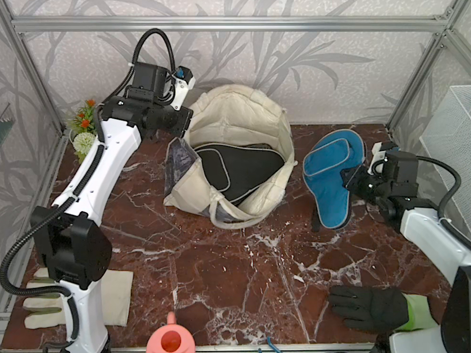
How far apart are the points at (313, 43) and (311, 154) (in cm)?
33.4
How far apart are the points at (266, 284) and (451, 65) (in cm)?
79.9
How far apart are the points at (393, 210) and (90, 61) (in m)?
0.910
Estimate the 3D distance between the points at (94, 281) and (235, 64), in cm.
77.7
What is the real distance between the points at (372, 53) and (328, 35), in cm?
16.1
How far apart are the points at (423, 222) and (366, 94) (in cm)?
69.9
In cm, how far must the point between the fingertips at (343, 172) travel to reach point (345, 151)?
5.7
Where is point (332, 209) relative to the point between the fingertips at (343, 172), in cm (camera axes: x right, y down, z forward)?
-4.3, 8.9, -4.4
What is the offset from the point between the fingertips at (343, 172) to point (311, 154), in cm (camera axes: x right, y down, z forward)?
-5.7, -4.8, 9.1
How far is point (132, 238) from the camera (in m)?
0.961
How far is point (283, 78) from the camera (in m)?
1.141
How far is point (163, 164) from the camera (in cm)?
111.1
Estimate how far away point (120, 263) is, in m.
0.918
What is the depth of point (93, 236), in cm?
49.3
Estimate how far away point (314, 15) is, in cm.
97.2
